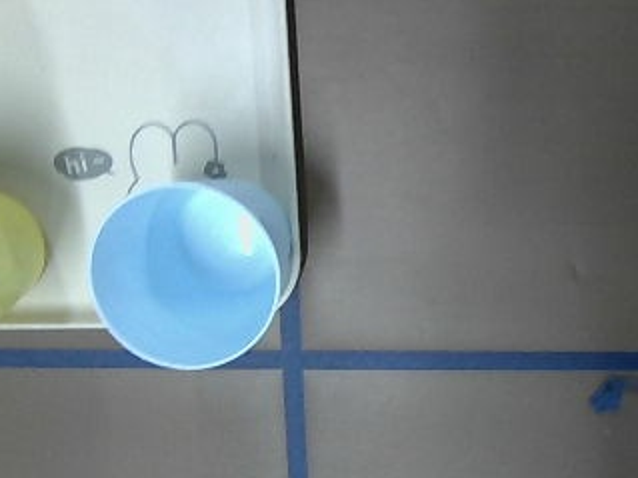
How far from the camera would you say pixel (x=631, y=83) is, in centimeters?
That's 41.3 cm.
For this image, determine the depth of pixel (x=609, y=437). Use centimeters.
45.0 cm, roughly.
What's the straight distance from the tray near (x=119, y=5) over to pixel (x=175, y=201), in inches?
Best guess: 3.8 in.
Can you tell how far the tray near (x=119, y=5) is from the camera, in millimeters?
Roughly 439 mm from the viewpoint.
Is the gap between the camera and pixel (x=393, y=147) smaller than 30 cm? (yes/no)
no
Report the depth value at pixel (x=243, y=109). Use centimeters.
44.0 cm, roughly.
